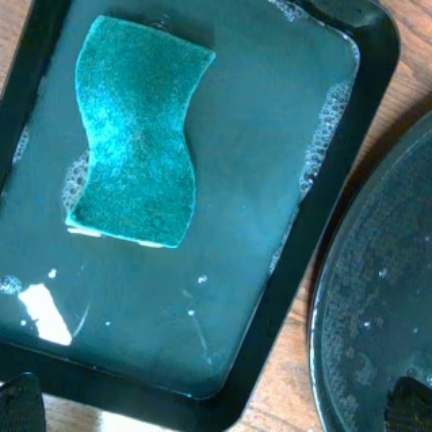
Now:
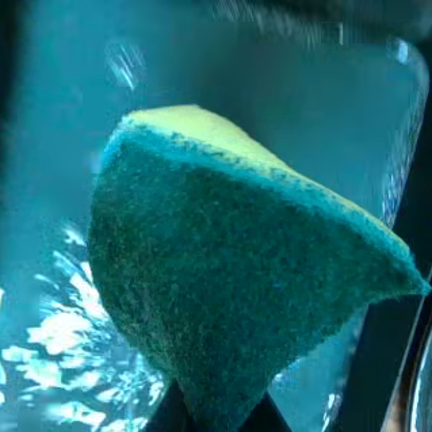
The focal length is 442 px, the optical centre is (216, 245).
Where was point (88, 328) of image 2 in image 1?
hidden
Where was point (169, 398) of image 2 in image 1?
on the gripper
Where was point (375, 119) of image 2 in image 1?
[323, 81]
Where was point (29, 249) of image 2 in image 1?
[55, 130]
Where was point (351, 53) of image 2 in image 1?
[314, 30]
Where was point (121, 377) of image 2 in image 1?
hidden
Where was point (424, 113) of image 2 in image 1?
[355, 82]
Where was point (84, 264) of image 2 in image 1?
hidden
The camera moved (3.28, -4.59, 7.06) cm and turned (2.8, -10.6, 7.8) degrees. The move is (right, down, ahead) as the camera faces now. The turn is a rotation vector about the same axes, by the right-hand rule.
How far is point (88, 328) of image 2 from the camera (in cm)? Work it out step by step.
In image 1: hidden, so can't triangulate
Estimated depth ~ 20.5 cm
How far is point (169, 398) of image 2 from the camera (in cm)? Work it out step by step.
In image 1: it moves with the camera, so can't triangulate
Estimated depth ~ 8.0 cm
